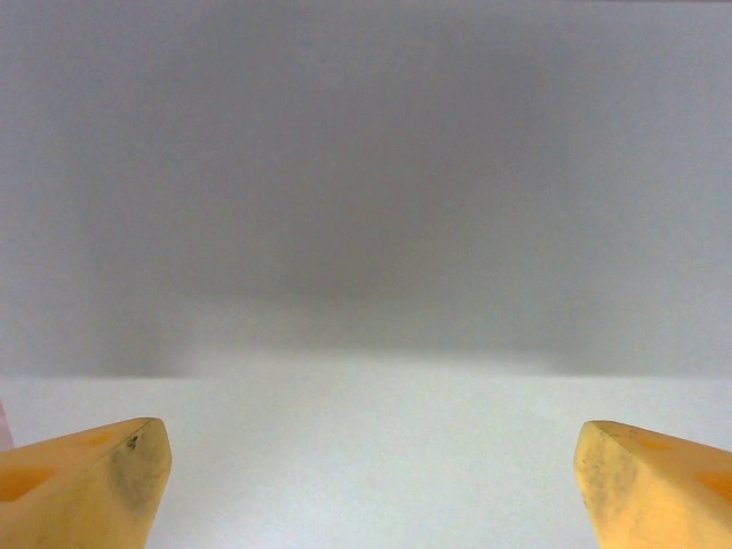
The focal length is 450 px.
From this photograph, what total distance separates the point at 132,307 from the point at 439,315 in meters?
0.072

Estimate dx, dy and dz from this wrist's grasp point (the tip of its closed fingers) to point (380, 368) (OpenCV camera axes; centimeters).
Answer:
(0.2, -0.7, 1.4)

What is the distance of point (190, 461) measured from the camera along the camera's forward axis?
0.389ft

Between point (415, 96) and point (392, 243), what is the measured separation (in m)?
0.030

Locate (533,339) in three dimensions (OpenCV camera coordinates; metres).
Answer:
(0.039, 0.015, 0.106)

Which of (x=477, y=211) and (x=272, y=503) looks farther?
(x=272, y=503)

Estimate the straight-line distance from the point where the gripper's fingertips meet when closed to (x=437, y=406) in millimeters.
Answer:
24

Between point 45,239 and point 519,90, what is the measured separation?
107mm

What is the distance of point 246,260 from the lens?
0.101 m

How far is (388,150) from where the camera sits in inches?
3.66

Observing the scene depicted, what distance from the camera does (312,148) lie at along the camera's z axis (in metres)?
0.093

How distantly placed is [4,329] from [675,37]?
160 mm

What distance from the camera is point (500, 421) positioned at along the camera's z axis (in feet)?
0.371

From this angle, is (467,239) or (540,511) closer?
(467,239)

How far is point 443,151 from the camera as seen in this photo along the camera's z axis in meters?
0.093

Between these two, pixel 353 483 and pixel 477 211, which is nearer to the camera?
pixel 477 211

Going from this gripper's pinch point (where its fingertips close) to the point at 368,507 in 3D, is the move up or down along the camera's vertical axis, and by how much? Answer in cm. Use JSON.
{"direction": "down", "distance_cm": 3.4}

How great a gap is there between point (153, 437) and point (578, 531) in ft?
0.373

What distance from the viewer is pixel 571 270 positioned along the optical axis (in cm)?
10.0

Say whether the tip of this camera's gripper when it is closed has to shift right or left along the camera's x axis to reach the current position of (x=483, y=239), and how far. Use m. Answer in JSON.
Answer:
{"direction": "right", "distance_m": 0.025}

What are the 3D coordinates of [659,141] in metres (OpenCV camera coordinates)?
(0.060, -0.027, 0.091)

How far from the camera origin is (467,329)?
10.5 centimetres

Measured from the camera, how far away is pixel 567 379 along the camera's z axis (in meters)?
0.109

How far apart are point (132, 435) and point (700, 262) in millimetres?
123

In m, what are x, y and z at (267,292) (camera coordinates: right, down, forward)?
(-0.023, 0.004, 0.103)
